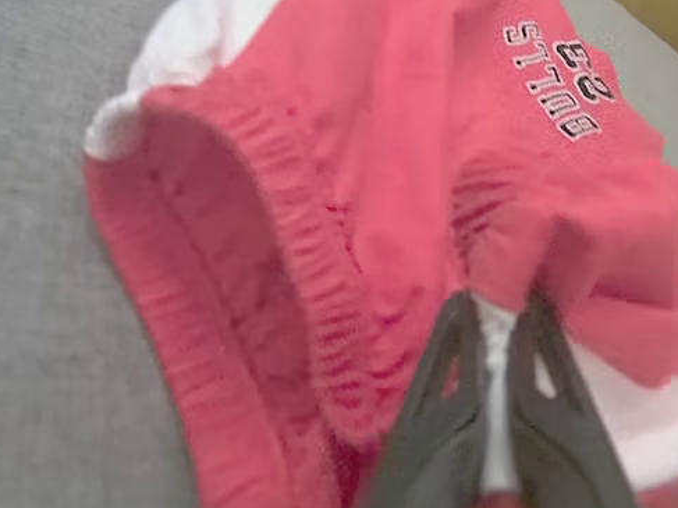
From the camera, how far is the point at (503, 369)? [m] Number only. 0.085
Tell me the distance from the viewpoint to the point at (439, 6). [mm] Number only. 238
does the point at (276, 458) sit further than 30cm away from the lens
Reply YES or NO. NO
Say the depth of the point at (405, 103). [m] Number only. 0.198
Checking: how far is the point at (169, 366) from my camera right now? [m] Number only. 0.158
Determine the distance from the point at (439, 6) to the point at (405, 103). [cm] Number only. 6.1
